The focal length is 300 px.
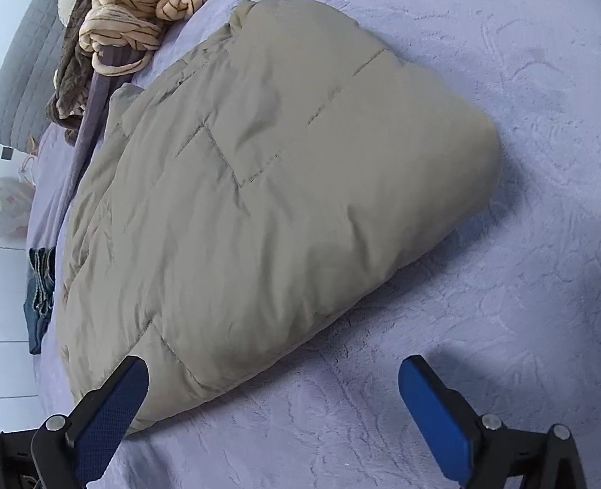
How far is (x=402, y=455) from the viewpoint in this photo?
0.111m

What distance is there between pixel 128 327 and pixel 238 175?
117 millimetres

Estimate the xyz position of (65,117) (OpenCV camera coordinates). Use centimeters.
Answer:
(-44.7, -26.8, 40.9)

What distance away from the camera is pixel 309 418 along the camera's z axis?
146 millimetres

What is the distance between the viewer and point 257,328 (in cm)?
11.6

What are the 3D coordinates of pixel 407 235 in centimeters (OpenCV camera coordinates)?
(3.6, -0.4, 9.6)

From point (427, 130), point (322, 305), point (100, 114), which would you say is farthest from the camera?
point (100, 114)

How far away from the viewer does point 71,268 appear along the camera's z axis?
0.247 metres

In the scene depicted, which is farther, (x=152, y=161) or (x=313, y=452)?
(x=152, y=161)

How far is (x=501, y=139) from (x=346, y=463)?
0.181m

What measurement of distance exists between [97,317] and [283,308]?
17.4 cm

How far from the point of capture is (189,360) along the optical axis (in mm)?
134

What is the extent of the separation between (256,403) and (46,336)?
80.4 cm

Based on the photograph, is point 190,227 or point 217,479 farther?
point 217,479

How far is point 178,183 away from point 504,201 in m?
0.162

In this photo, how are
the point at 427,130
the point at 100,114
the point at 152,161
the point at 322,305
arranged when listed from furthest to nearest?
the point at 100,114, the point at 152,161, the point at 322,305, the point at 427,130

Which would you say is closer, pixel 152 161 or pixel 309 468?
pixel 309 468

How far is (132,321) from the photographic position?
0.154 metres

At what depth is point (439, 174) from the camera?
0.086m

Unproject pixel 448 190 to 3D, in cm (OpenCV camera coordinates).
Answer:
(4.8, -1.8, 8.8)

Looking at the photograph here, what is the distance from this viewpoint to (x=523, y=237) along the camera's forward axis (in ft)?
0.343

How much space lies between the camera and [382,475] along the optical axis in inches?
4.43

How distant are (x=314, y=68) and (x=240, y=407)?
0.674 ft
